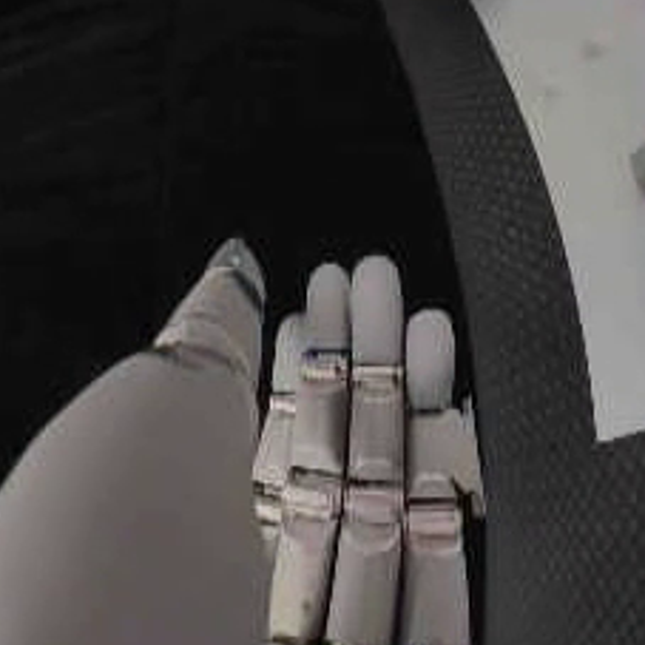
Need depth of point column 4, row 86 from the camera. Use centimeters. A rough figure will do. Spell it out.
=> Eighty-three centimetres
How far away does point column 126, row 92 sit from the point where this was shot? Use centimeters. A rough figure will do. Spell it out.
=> Eighty centimetres
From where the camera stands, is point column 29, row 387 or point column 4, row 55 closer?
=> Point column 29, row 387
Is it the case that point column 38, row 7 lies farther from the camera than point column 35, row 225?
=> Yes
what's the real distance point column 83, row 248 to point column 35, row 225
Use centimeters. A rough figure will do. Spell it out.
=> Fifteen centimetres
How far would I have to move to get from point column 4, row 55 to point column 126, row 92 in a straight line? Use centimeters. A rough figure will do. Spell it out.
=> Sixty-three centimetres
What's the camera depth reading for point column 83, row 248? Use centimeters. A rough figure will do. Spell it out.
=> Sixty-four centimetres
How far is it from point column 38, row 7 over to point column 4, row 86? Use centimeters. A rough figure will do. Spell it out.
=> Thirty-eight centimetres
